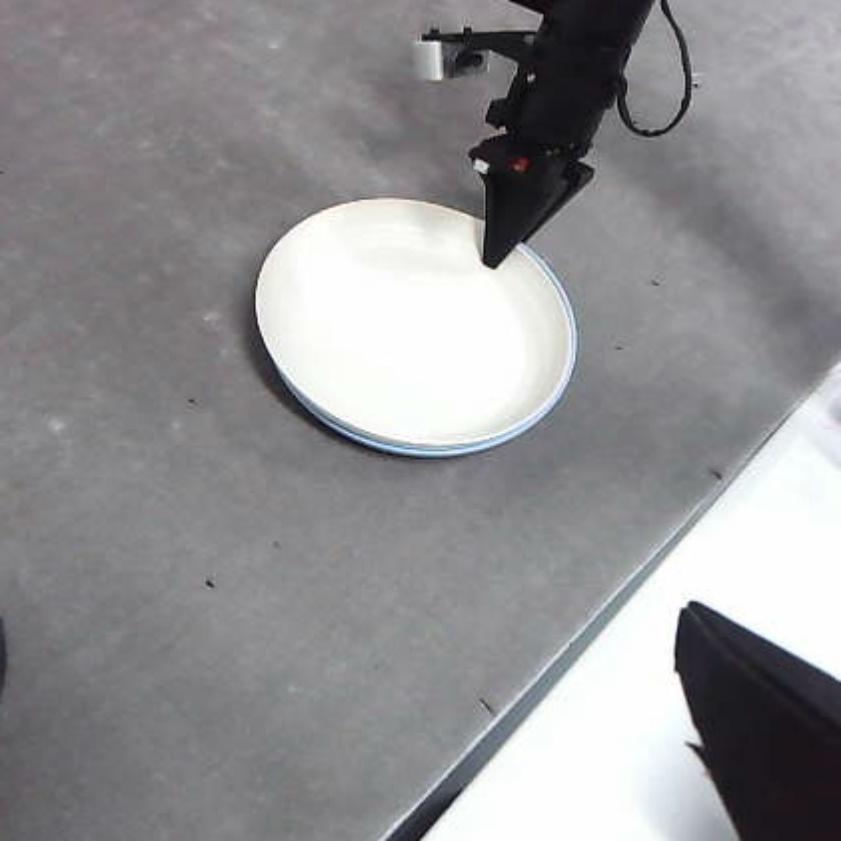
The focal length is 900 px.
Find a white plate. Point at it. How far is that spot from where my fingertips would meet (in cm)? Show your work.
Where the fingertips would meet: pixel (351, 632), depth ~ 12.3 cm
White plate: pixel (424, 352), depth ~ 58.9 cm
Ahead = object depth - fingertip depth = 58.9 - 12.3 = 46.6 cm
Right of the fingertips ~ 5.1 cm
Down from the fingertips ~ -7.0 cm
Total distance = sqrt(ahead**2 + right**2 + down**2) = sqrt(46.6**2 + 5.1**2 + (-7.0)**2) = 47.4 cm
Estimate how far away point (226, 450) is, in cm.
53.8
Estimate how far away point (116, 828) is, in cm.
41.7
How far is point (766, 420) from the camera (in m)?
0.60
